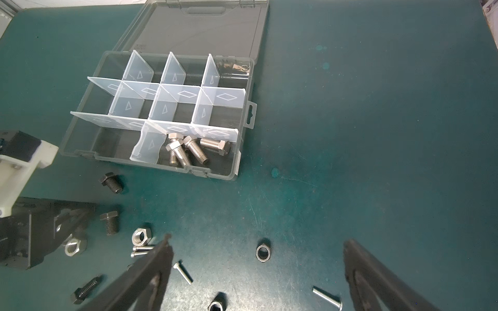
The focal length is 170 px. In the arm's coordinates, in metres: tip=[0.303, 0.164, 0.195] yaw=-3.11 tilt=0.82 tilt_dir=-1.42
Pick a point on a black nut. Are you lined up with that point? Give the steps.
Black nut: at (263, 252)
Going straight down, the gripper lands at: (270, 228)
Offset right in the picture: about -0.011 m
Offset up in the picture: about -0.033 m
Picture right, in the arm's axes = (cos(yaw), sin(yaw)) = (cos(-3.11), sin(-3.11)) = (-1.000, -0.032)
Picture up, in the arm's axes = (-sin(yaw), cos(yaw)) = (0.032, -1.000)
Move = offset right * picture right + offset up * picture up = -0.011 * (-1.000, -0.032) + (-0.033) * (0.032, -1.000) = (0.010, 0.033) m
New position = tip + move = (0.303, 0.164) + (0.010, 0.033) = (0.313, 0.197) m
Distance to move = sqrt(0.010^2 + 0.033^2) = 0.034 m
Lined up (within 0.02 m)? 0.034 >= 0.02, so no
